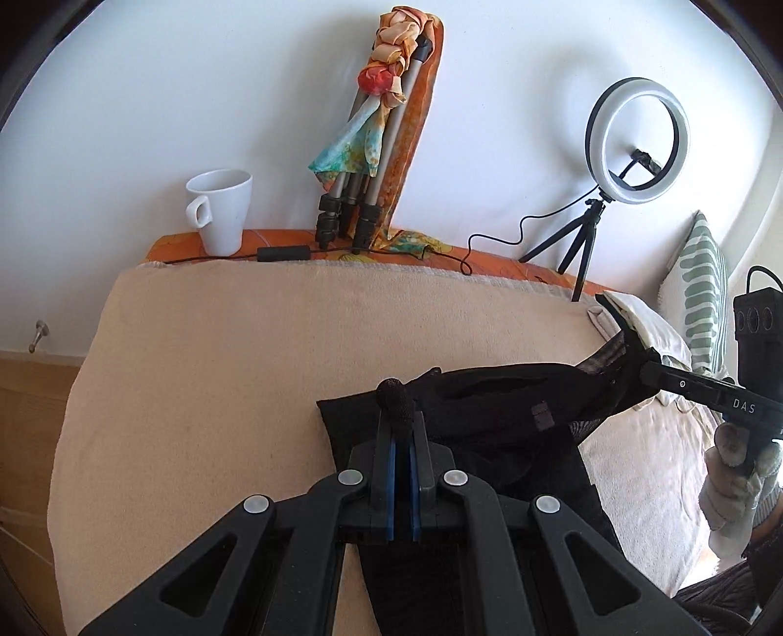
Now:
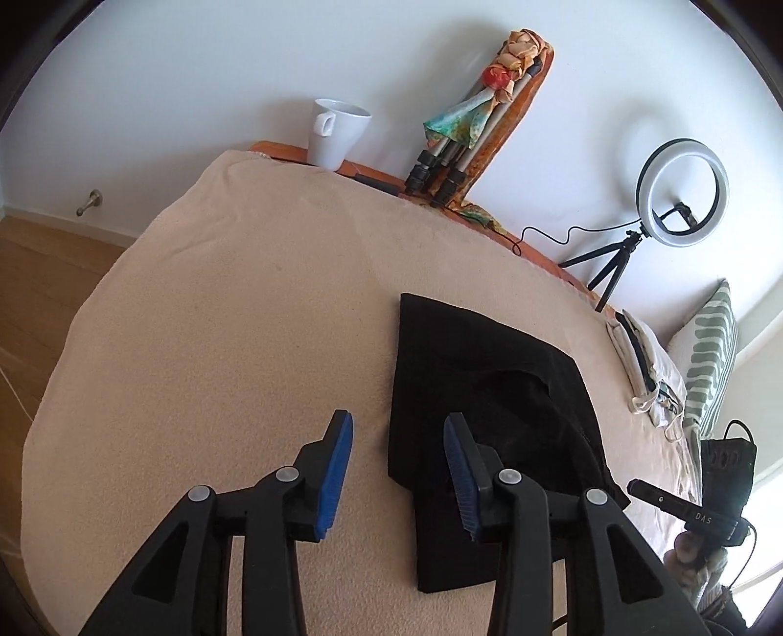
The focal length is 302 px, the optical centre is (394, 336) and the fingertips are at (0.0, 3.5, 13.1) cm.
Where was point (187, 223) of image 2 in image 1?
[93, 401]
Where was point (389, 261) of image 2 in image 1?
[307, 362]
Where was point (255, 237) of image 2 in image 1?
[157, 397]
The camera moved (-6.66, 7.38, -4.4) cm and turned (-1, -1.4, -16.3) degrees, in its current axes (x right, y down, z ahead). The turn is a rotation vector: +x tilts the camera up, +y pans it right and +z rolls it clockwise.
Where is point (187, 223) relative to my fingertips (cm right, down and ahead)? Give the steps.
In image 1: (93, 401)
Lens distortion: too large to triangulate
Estimated depth ≈ 20.1 cm
Right of the camera ≈ -17.8 cm
Down from the camera ≈ -9.7 cm
Offset = (right, down, depth) - fingertips = (-17.8, -9.7, 20.1) - (0.0, 3.5, 13.1) = (-17.8, -13.2, 7.0) cm
If I closed now, would that point be between the fingertips? no
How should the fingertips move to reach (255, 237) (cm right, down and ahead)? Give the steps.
In image 1: (157, 397)
Lens distortion: too large to triangulate
Estimated depth ≈ 22.6 cm
Right of the camera ≈ -11.7 cm
Down from the camera ≈ -8.4 cm
Offset = (right, down, depth) - fingertips = (-11.7, -8.4, 22.6) - (0.0, 3.5, 13.1) = (-11.7, -11.9, 9.5) cm
If I closed now, would that point be between the fingertips? no
